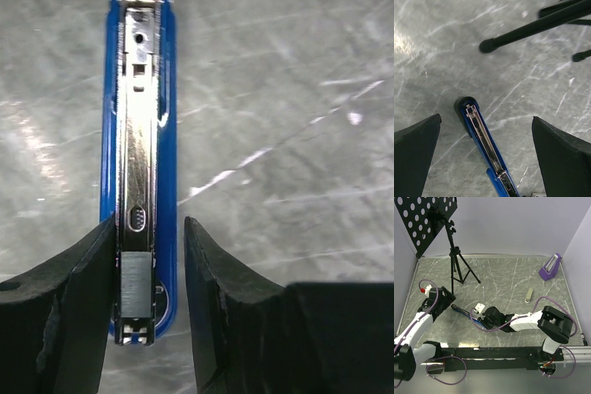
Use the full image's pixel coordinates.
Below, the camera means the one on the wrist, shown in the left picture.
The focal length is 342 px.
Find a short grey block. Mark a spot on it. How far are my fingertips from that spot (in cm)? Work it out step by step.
Where the fingertips would meet: at (150, 226), depth: about 14.9 cm
Short grey block: at (135, 283), depth: about 13.3 cm
Ahead = object depth - fingertip depth = 13.3 - 14.9 = -1.6 cm
Right of the fingertips: about -0.5 cm
Down from the fingertips: about 2.0 cm
Total distance = sqrt(ahead^2 + right^2 + down^2) = sqrt((-1.6)^2 + (-0.5)^2 + 2.0^2) = 2.6 cm
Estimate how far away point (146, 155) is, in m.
0.137
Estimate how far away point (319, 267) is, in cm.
16.5
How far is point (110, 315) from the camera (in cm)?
12.8
